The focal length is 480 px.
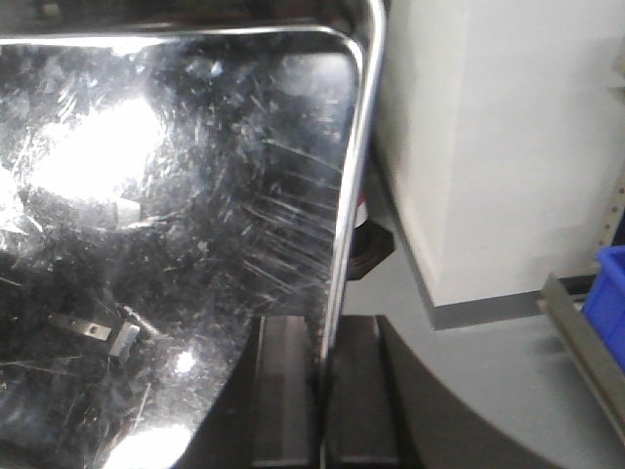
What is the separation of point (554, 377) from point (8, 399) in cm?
120.9

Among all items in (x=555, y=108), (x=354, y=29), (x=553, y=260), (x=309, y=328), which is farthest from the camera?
(x=553, y=260)

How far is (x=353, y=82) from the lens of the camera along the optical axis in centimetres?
15.1

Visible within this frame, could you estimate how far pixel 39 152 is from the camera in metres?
0.170

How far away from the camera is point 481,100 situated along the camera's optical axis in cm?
88.4

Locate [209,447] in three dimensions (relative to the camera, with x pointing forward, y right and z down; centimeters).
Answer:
(7.0, -1.5, 3.3)

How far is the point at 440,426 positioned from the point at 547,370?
1.242 meters

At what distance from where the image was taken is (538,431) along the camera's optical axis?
105.4 cm

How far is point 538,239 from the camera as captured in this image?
110.2cm

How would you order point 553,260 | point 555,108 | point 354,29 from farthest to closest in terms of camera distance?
1. point 553,260
2. point 555,108
3. point 354,29

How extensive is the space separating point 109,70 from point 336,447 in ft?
0.475

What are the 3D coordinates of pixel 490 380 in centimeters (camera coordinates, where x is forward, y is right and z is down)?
(114.4, 41.7, 38.2)

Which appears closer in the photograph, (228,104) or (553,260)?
(228,104)

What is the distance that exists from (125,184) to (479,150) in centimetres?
88.0

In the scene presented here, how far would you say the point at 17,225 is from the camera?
0.175m

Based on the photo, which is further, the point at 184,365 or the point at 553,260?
the point at 553,260

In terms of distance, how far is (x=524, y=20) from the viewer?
79.1 cm

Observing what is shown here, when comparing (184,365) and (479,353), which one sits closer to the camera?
(184,365)

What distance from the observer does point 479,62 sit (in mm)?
838

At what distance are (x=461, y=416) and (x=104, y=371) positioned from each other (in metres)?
0.135

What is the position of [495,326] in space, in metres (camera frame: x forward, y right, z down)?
(1.259, 0.472, 0.282)

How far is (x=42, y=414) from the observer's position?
0.170 metres

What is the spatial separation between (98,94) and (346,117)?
8.6 centimetres
